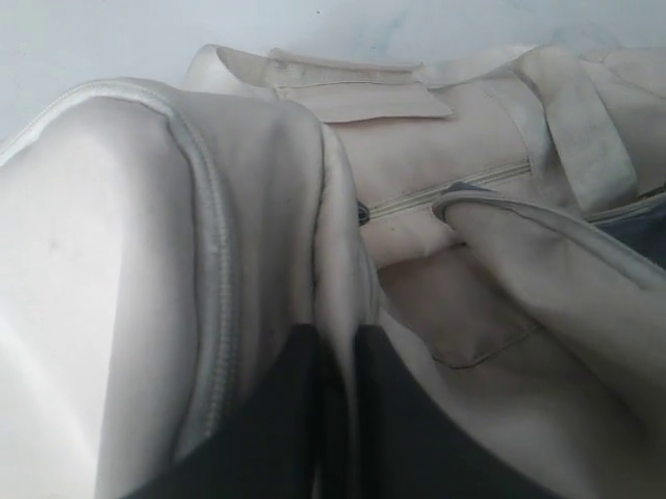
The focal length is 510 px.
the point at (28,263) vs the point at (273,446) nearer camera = point at (273,446)
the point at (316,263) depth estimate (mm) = 124
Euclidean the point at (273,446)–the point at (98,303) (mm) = 50
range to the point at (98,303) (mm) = 100
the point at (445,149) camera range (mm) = 295
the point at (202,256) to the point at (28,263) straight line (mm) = 39
